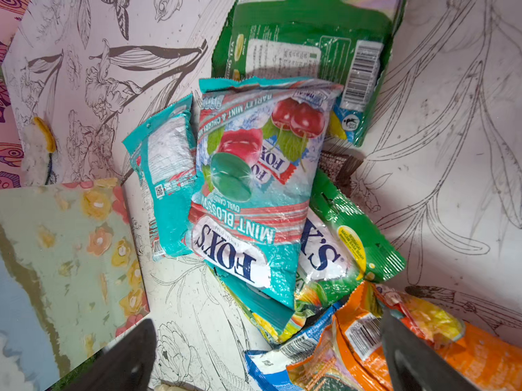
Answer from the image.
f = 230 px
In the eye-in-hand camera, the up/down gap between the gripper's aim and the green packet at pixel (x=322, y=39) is 10.7 centimeters up.
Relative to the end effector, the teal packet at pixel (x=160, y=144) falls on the left.
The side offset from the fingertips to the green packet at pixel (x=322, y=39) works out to 3.8 centimeters to the right.
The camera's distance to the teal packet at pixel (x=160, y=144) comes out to 25.3 centimeters.
